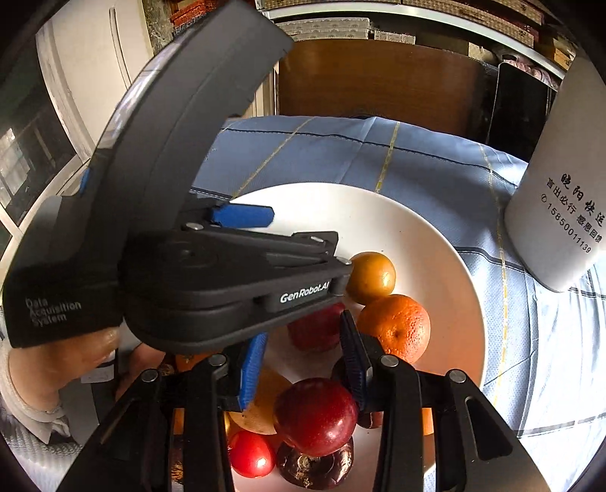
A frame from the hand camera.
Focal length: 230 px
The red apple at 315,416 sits 3 in from the camera.
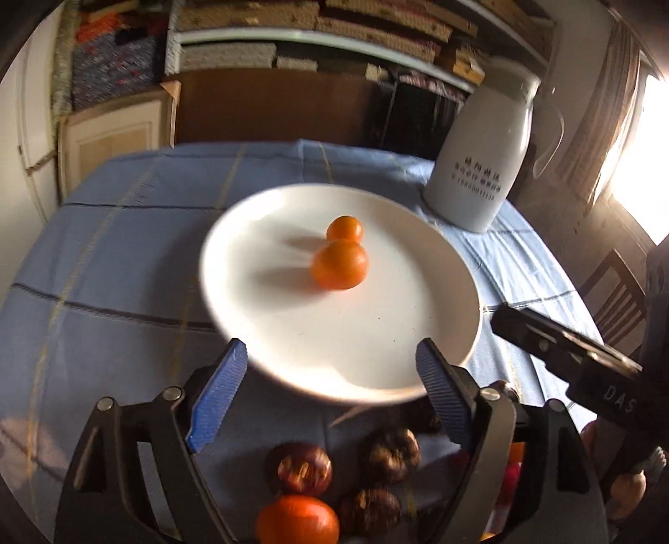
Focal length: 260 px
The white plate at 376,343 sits 8 in from the camera.
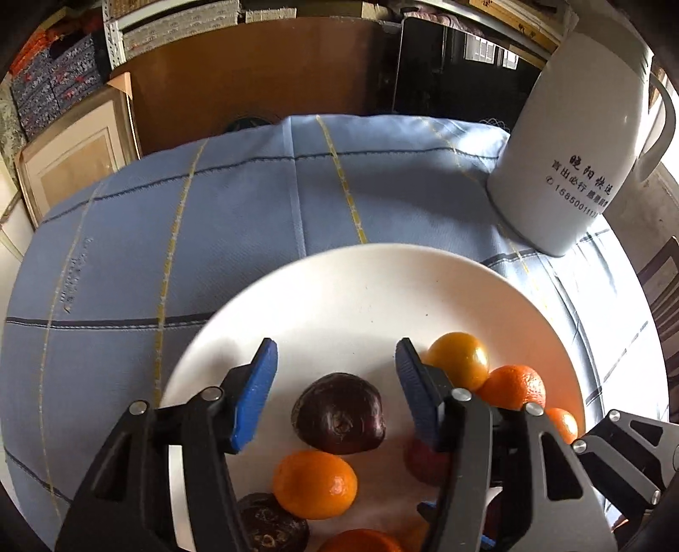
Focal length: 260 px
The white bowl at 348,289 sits 6 in from the camera.
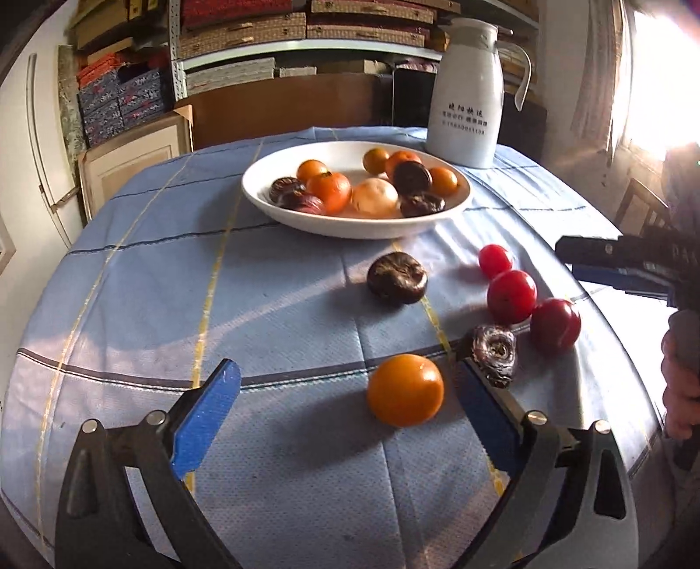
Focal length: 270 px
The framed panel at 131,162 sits 32 in from the camera.
